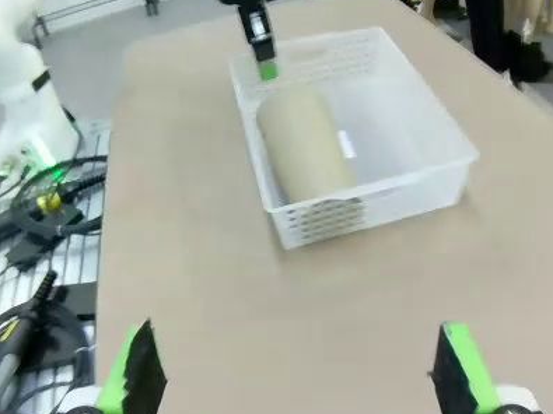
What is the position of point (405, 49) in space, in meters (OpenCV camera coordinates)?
(0.213, -0.260, 0.797)

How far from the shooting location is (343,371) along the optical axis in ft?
1.318

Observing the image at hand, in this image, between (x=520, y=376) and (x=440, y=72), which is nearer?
(x=520, y=376)

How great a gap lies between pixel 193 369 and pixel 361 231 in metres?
0.218

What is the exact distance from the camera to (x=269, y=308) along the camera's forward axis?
46.2cm

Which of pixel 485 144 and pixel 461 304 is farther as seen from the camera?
pixel 485 144

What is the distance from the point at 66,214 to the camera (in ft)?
2.718

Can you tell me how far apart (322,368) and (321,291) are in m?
0.081

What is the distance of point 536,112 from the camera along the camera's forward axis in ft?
2.025

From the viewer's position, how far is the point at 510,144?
57.7cm

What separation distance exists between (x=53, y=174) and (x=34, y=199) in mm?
77

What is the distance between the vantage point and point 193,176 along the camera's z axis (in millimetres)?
629

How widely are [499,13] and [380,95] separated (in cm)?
158.2

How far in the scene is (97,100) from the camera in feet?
8.928

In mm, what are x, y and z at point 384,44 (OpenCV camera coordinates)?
(141, -213, 632)

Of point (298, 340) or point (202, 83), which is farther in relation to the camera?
point (202, 83)

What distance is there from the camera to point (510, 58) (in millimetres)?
2154

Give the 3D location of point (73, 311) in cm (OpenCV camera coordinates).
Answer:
(-28.3, 14.7, 66.4)

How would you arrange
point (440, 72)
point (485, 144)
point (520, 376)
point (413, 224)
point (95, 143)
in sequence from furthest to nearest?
point (95, 143) → point (440, 72) → point (485, 144) → point (413, 224) → point (520, 376)

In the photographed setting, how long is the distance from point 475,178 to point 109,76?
110.71 inches

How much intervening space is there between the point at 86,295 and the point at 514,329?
556 millimetres

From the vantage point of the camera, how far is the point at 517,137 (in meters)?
0.586

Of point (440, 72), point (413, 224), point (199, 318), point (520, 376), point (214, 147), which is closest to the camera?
point (520, 376)
